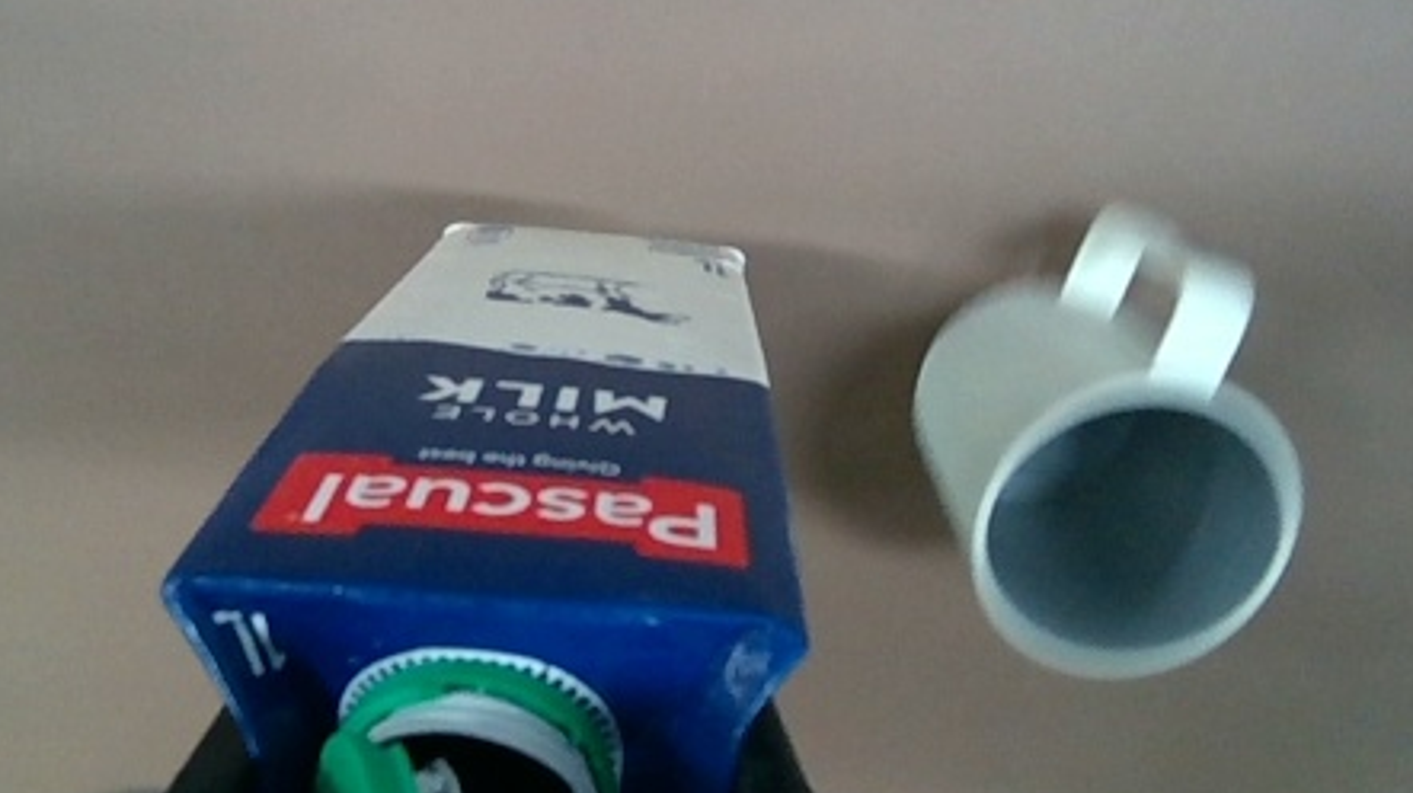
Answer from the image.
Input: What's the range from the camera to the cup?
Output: 393 millimetres
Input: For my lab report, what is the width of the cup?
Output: 81 millimetres
